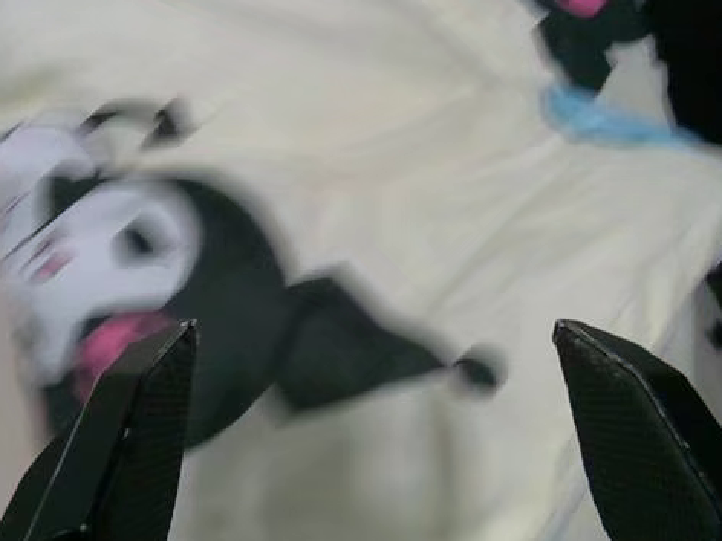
Q: How far away does the surface at (x=658, y=485) sit from the point where this was shot? (Unit: inches) Just the number.
A: 3.2
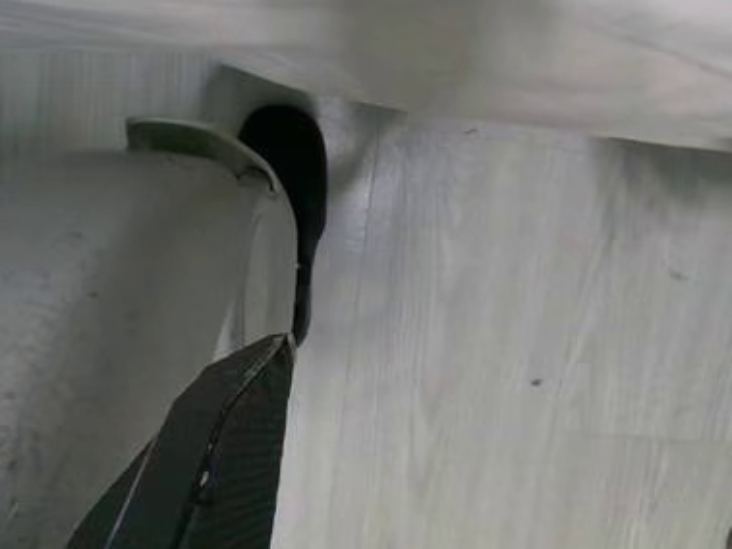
Q: How far away does the surface at (x=667, y=360) sit from the point where this was shot? (Unit: inches) Just the number.
A: 25.8
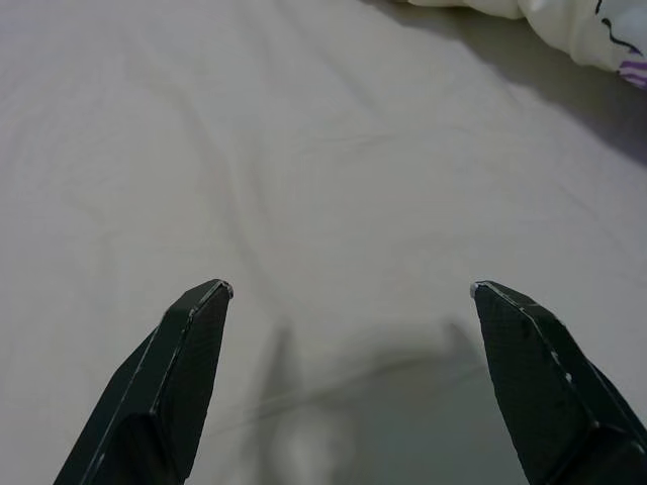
Q: How far away does the surface at (x=321, y=261) sit from the point where this was shot? (Unit: inches) Just the number.
A: 8.1
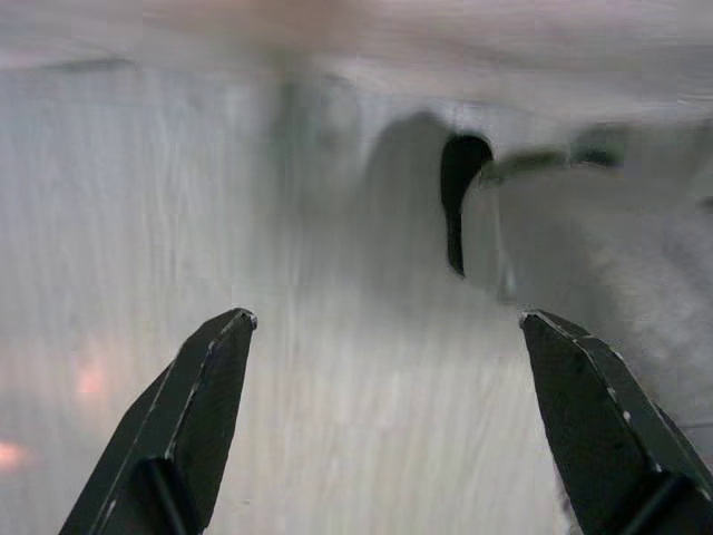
Q: How far away does the surface at (x=223, y=167) sit from the point where this was shot? (Unit: inches) Just the number.
A: 22.9
